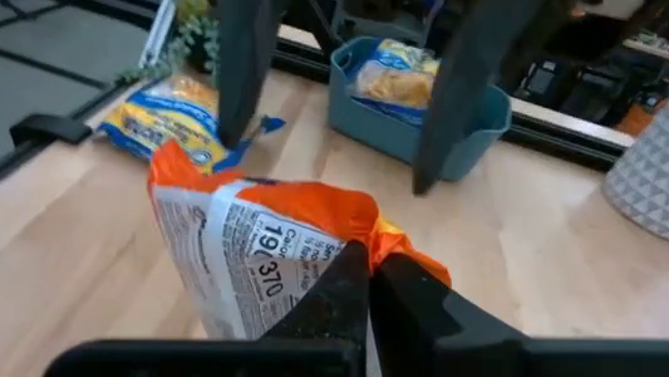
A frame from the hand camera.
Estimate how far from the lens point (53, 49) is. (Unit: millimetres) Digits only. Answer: 1986
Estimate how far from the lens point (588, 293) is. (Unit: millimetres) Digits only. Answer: 373
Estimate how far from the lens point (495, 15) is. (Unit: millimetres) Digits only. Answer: 115
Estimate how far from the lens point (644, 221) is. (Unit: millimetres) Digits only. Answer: 483
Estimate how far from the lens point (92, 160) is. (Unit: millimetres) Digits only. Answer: 337
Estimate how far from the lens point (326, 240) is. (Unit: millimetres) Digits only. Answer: 110
